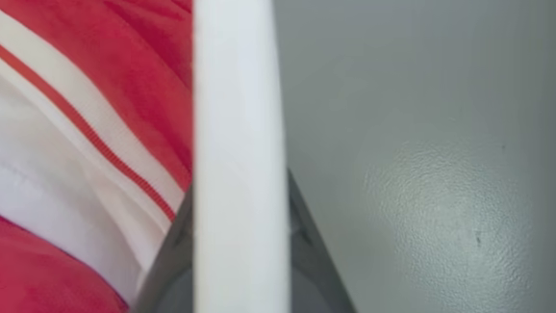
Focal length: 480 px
### Note to self: check how much farther the surface at (157, 121) is from the camera than the surface at (20, 293). Reply in plain English.
The surface at (157, 121) is more remote from the camera than the surface at (20, 293) by 2.7 cm.

### Note to self: check how much farther the surface at (159, 63) is from the camera than the surface at (42, 286). Reply in plain English.
The surface at (159, 63) is more remote from the camera than the surface at (42, 286) by 3.0 cm.

### Note to self: check how much farther the surface at (150, 4) is from the camera than the surface at (18, 45). Reply in plain English.
The surface at (150, 4) is more remote from the camera than the surface at (18, 45) by 2.4 cm.

### 9 cm — is the surface at (159, 125) closer than that to the camera? Yes or no?
No

### Measure how far the surface at (157, 121) and the surface at (159, 125) are from each other. Reply in plain English.
The surface at (159, 125) lies at a distance from the surface at (157, 121) of about 0.2 cm.

### Calculate the distance from the surface at (159, 63) to the surface at (20, 293). Reply in plain English.
The real-world distance between the surface at (159, 63) and the surface at (20, 293) is approximately 8.9 cm.

